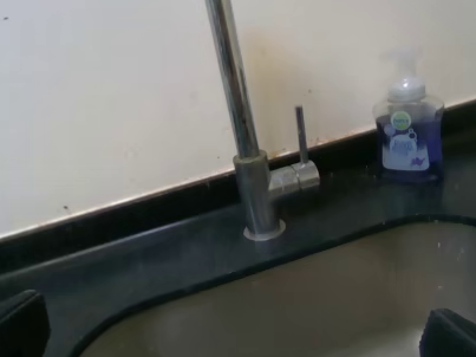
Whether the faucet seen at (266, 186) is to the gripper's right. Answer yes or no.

Yes.

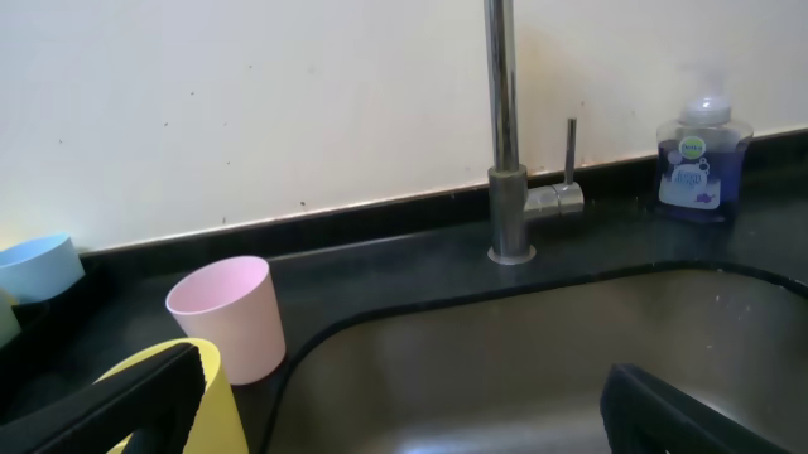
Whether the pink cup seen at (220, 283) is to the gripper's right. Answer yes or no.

No.

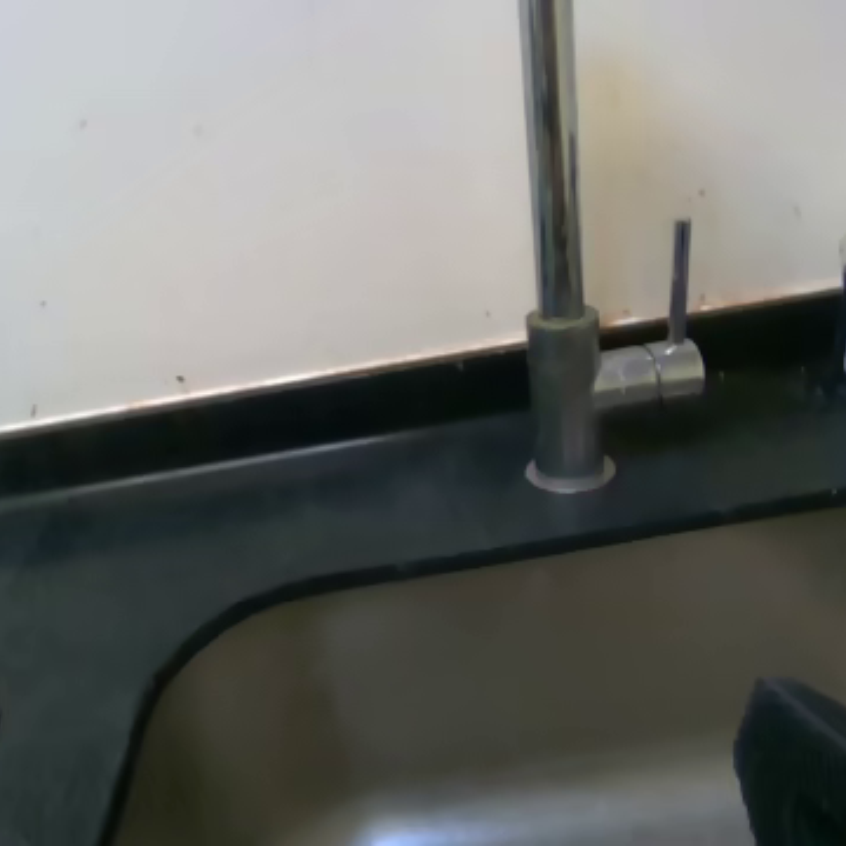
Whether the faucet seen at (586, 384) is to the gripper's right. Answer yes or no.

Yes.

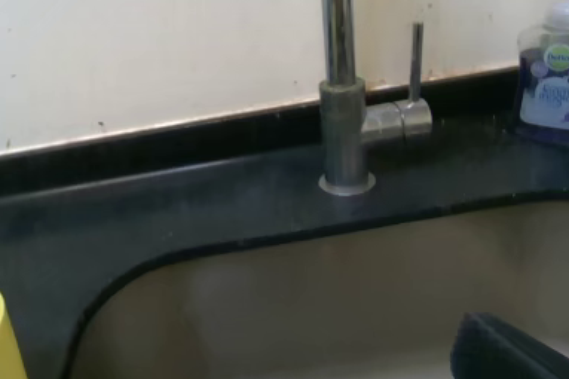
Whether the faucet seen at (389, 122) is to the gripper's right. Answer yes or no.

Yes.

